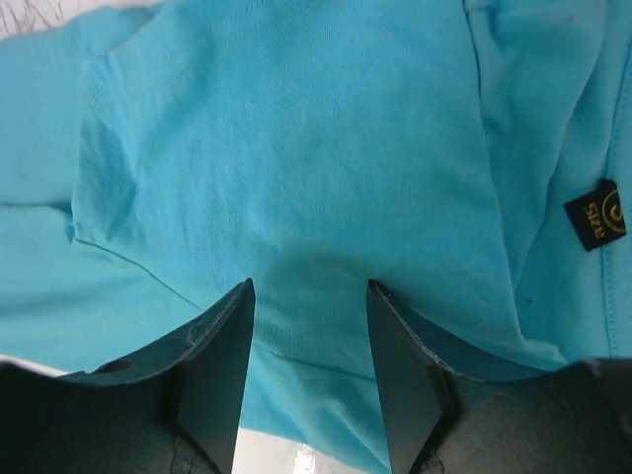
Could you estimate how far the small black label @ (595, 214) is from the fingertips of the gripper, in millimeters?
99 millimeters
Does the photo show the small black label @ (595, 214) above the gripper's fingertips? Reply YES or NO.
YES
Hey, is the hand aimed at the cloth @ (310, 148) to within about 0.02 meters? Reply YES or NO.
NO
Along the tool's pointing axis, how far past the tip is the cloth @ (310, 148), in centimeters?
3.7 centimeters
